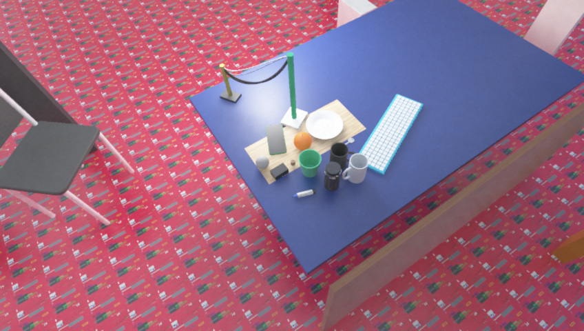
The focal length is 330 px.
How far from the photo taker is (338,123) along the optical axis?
147.2 centimetres

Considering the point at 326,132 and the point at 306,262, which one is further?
the point at 326,132

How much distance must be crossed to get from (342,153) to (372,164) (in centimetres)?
12.8

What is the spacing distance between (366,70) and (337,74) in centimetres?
14.7

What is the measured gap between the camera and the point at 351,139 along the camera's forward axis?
1435 mm

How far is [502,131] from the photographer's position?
1.42 meters

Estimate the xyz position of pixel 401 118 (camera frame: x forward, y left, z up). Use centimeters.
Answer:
(146.7, -48.6, 21.0)

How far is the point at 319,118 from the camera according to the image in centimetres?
150.3

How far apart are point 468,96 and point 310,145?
0.80 metres

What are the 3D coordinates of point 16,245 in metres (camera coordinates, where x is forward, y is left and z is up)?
(2.013, 1.685, -0.490)

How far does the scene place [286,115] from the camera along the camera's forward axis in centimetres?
151.0

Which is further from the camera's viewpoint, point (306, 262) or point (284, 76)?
point (284, 76)

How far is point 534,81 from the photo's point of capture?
1569mm

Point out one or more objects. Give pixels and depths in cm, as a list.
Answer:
- plate (324, 124): 148.6 cm
- phone (275, 139): 144.8 cm
- jar (332, 176): 121.1 cm
- ball (262, 162): 133.6 cm

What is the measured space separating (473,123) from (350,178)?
0.63 metres

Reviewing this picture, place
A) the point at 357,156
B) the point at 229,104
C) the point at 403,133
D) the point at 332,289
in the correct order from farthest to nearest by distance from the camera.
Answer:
1. the point at 229,104
2. the point at 403,133
3. the point at 357,156
4. the point at 332,289

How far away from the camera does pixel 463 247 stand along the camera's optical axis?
73.86 inches

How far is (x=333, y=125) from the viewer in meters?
1.48
